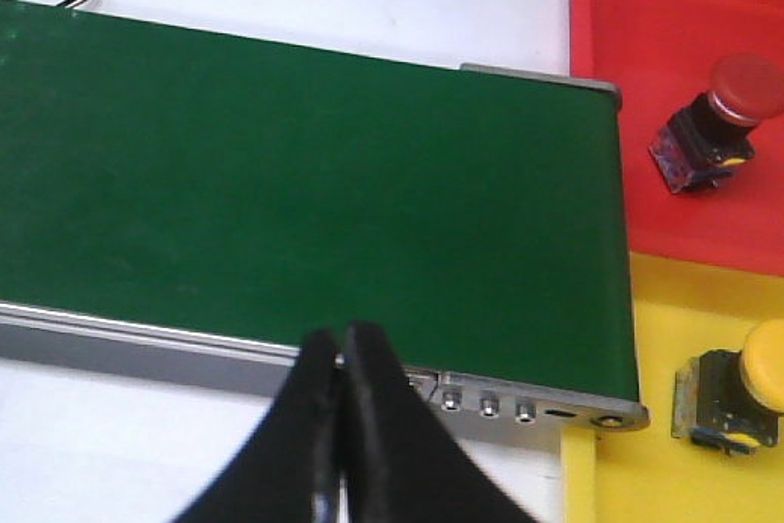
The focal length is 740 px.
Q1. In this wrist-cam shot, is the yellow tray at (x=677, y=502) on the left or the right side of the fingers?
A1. Right

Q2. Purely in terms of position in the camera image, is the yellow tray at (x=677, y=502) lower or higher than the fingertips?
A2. Lower

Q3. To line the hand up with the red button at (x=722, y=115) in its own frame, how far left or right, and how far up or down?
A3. 0.180 m to the right, 0.026 m down

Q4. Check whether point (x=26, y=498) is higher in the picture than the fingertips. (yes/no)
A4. No

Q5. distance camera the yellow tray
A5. Approx. 0.327 m

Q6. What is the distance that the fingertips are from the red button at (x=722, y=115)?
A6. Approx. 0.312 m

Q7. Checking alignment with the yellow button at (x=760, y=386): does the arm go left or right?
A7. Right

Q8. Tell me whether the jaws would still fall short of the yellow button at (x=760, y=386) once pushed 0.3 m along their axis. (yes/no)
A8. No

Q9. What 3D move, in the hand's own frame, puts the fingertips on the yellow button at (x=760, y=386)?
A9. 0.154 m to the right, 0.100 m down, 0.141 m forward

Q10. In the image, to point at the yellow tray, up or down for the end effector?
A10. Down

